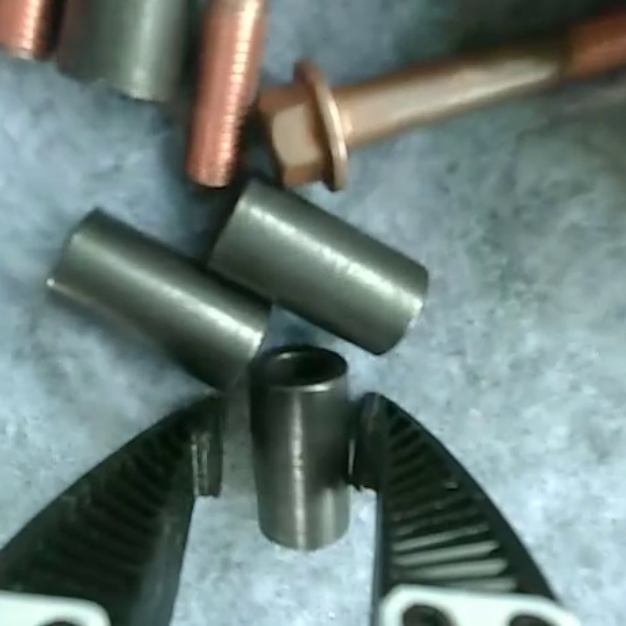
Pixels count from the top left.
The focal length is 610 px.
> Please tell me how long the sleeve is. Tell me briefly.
Based on the photo, the length of the sleeve is estimated at 0.037 m.
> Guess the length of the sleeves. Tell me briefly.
The estimated length of the sleeves is 0.034 m.
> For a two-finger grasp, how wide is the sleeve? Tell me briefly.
The physical width of the sleeve comes out to 0.017 m.
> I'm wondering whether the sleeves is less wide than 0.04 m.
yes
